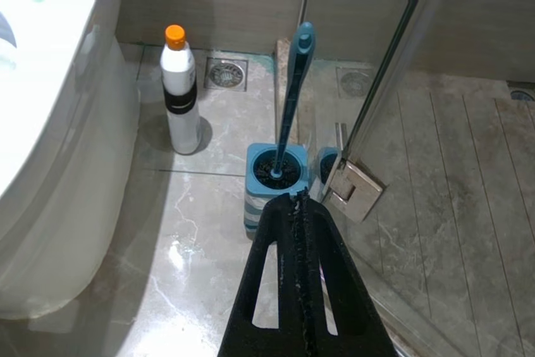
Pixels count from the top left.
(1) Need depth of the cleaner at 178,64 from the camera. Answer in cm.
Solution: It's roughly 65.0 cm from the lens.
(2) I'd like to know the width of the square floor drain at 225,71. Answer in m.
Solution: I'd put it at 0.095 m.
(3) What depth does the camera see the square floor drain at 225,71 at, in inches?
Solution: I'd estimate 37.1 in.
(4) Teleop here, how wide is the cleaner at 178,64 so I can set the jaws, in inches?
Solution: Around 2.2 in, I'd say.
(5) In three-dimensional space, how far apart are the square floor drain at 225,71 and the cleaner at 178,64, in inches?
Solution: It's about 12.3 in.
